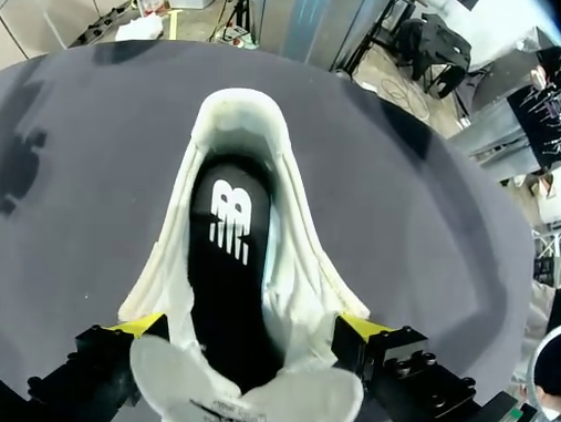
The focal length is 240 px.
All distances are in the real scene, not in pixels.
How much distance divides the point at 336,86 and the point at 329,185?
6.05 inches

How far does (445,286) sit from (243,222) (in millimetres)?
272

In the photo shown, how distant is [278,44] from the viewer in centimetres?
52.8

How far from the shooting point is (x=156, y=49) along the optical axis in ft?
0.822

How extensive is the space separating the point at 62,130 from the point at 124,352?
313mm

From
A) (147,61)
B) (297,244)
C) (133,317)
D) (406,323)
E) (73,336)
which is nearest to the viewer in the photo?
(133,317)

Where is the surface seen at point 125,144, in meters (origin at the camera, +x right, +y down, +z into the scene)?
(-0.165, -0.076, 0.206)

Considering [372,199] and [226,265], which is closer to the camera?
[226,265]

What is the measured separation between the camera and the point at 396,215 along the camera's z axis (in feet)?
0.812

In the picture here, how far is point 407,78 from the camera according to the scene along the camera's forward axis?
62.17 inches

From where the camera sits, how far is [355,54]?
2.958 ft

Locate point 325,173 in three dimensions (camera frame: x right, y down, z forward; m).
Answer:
(0.048, -0.040, 0.241)

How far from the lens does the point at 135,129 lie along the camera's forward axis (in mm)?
213

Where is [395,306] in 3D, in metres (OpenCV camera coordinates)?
(0.129, 0.100, 0.220)

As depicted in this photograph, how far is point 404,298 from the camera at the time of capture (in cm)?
22.4

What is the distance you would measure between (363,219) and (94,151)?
1.008 ft

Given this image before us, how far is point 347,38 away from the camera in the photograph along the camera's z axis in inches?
19.68

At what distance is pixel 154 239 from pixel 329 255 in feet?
0.540

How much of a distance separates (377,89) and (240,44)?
1.077 metres

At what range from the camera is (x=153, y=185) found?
20.2cm

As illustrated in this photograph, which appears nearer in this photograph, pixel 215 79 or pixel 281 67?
pixel 215 79

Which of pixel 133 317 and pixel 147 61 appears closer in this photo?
pixel 133 317

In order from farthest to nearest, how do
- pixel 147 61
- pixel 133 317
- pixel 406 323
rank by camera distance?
1. pixel 147 61
2. pixel 406 323
3. pixel 133 317
